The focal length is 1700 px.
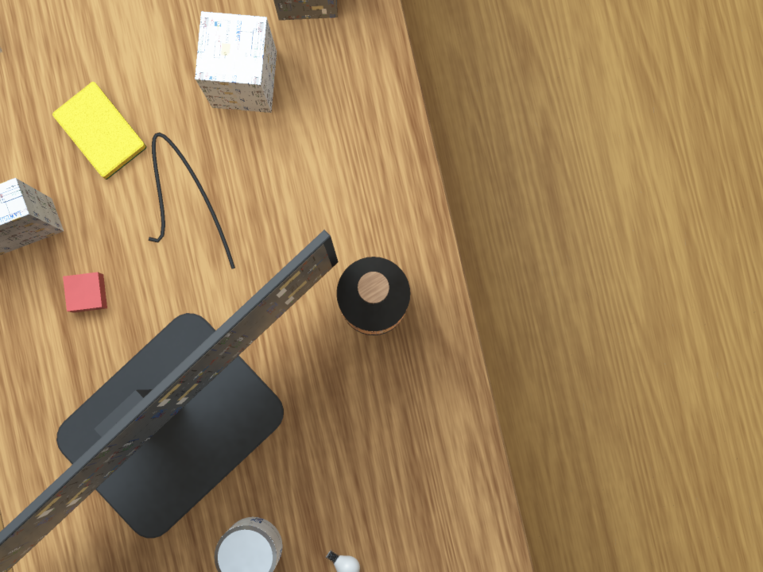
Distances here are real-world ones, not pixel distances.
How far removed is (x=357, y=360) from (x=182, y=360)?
197mm

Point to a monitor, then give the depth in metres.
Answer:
[185, 438], 1.907 metres

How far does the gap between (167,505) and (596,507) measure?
863 mm

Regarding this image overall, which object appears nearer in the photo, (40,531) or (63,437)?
(40,531)

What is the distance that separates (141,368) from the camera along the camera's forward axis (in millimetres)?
1911

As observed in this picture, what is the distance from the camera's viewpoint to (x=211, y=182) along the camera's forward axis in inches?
76.13

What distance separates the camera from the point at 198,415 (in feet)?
6.262

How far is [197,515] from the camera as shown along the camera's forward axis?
191.2 centimetres

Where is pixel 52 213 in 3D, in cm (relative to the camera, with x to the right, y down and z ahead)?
(-36.8, -8.1, 189.6)

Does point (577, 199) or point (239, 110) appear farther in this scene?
point (577, 199)

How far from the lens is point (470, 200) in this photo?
2576 mm

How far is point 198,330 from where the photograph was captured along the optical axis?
6.280 ft

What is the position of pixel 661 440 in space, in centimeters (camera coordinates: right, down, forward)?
(42.2, 23.3, 255.7)

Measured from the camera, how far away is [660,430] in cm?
255.8

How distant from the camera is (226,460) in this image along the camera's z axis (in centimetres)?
190.6

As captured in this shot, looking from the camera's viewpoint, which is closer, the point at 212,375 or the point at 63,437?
the point at 212,375

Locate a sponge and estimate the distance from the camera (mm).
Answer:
[99,130], 1908 mm

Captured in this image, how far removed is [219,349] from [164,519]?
43.1 centimetres

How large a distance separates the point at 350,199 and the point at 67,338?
35.8 cm
